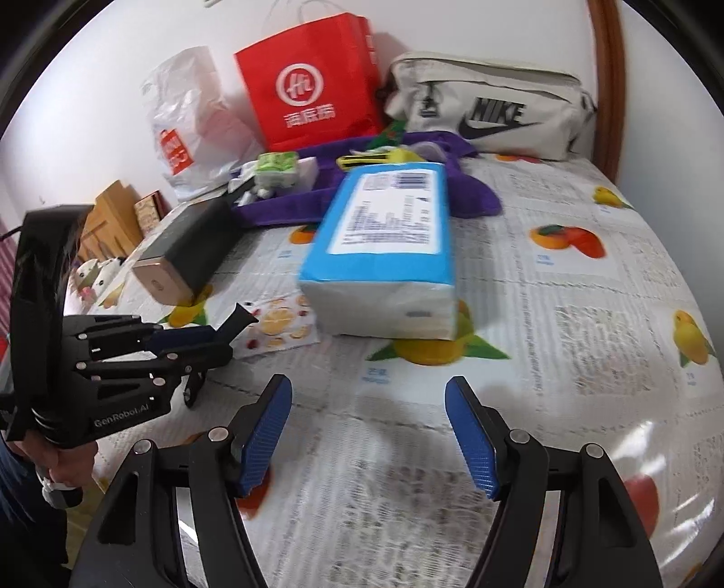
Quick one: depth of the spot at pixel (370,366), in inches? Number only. 7
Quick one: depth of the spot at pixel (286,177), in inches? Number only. 12
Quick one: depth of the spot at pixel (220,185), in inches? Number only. 19
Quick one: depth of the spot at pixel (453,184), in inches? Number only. 10
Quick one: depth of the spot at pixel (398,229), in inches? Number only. 7
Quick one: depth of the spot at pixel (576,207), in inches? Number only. 10
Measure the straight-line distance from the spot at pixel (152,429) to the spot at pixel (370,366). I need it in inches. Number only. 8
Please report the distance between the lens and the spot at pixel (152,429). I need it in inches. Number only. 6
